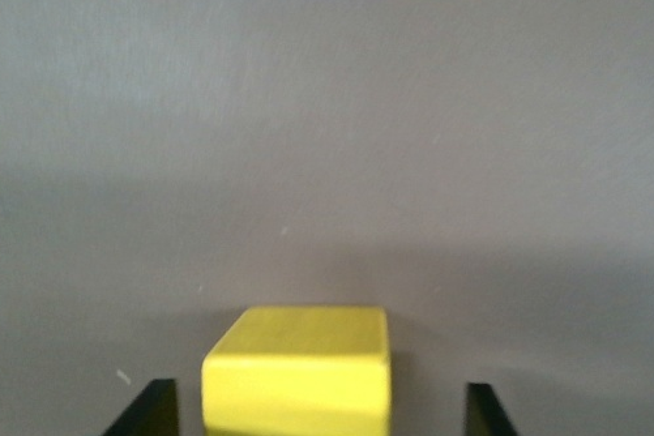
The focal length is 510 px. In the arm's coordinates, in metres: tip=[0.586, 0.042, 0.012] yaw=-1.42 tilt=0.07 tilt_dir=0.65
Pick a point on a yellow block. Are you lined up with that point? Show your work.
Yellow block: pixel (296, 380)
Where the gripper would land: (326, 397)
Gap right in the image ≈ -0.004 m
Gap up in the image ≈ 0.020 m
Image right, in the arm's axes = (cos(yaw), sin(yaw)) = (cos(-1.42), sin(-1.42)) = (0.150, -0.989)
Image up, in the arm's axes = (-sin(yaw), cos(yaw)) = (0.989, 0.150)
Move = gap right × image right + gap up × image up = -0.004 × (0.150, -0.989) + 0.020 × (0.989, 0.150) = (0.019, 0.007) m
Target = tip + move = (0.586, 0.042) + (0.019, 0.007) = (0.605, 0.049) m
Distance to move = √(0.019² + 0.007²) = 0.02025 m
Lined up (within 0.02 m)? 0.02025 ≥ 0.02, so no
